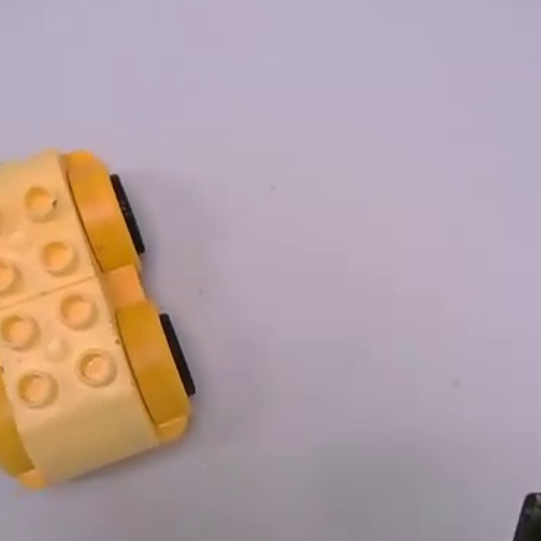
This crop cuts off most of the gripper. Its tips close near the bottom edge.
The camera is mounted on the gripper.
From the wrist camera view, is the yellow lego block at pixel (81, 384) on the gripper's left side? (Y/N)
Y
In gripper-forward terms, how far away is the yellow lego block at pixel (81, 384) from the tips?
5.6 centimetres
